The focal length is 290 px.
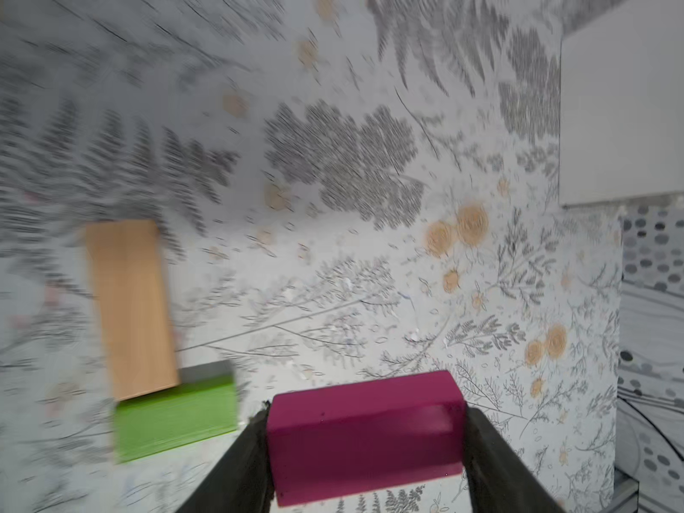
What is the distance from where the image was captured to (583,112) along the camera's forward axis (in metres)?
0.300

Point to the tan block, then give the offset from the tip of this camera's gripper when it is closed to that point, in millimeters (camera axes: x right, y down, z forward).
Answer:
(131, 311), offset (-119, -24, 69)

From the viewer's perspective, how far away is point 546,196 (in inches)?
11.81

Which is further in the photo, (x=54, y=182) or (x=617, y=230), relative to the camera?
(x=617, y=230)

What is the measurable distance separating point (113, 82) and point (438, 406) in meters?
0.217

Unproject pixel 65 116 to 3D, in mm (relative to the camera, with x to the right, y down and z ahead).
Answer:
(-142, -68, 161)

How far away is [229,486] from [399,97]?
9.57 inches

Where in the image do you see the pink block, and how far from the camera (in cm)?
[362,447], 8.4 cm

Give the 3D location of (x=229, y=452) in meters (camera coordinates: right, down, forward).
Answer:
(-0.029, 0.047, 0.077)

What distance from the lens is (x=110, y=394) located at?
0.174 metres

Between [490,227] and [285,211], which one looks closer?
[285,211]

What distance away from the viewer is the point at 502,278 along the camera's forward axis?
0.281 metres

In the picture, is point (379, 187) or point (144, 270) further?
point (379, 187)

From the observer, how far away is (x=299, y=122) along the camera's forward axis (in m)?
0.202

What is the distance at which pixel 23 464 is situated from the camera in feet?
0.534

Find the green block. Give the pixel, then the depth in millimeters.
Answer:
(176, 417), 175 millimeters

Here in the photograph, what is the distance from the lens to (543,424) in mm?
320

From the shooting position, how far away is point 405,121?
232mm

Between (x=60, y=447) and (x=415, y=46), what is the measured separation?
33.8 cm

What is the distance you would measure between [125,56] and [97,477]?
0.722ft
